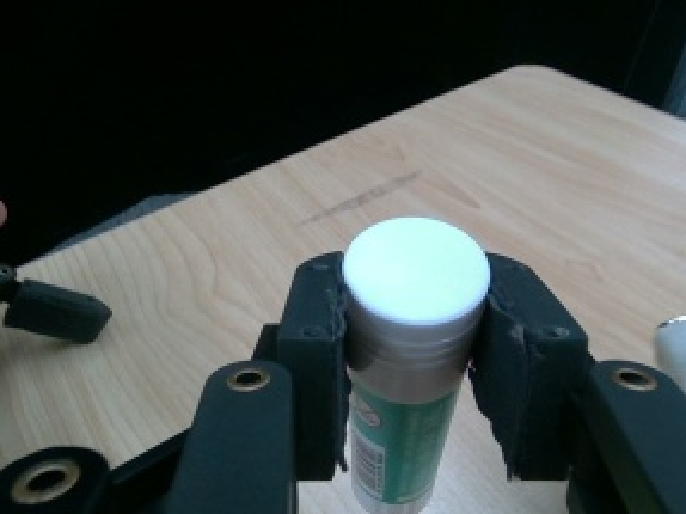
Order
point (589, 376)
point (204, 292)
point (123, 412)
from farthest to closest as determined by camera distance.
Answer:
1. point (204, 292)
2. point (123, 412)
3. point (589, 376)

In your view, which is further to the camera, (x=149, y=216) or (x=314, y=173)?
(x=314, y=173)

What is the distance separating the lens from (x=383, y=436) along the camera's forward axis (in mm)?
110

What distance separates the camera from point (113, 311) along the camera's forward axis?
0.274 metres

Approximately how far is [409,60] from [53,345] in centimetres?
106.9

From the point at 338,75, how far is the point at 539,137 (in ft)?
2.444

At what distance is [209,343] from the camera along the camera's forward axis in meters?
0.253

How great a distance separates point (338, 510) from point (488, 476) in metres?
0.058

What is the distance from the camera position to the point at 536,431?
0.076m

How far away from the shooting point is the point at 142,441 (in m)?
0.218

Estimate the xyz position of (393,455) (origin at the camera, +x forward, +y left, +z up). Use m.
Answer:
(0.118, -0.012, -0.046)

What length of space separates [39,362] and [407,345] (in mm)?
233

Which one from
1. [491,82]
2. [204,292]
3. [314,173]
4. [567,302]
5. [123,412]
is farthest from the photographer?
[491,82]

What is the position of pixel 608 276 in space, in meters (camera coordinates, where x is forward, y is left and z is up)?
(0.265, -0.139, -0.010)

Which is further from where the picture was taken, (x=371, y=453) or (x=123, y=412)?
(x=123, y=412)

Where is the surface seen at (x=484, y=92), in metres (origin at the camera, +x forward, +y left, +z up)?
(0.427, -0.117, 0.137)

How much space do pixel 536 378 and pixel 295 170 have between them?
0.302 m

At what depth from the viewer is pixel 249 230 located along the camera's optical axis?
31.4 centimetres

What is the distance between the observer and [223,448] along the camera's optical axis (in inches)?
2.27

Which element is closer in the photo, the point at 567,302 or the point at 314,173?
the point at 567,302

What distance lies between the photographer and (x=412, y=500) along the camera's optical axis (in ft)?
0.505

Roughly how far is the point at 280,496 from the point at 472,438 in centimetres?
17.3

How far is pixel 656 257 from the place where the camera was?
0.896 ft
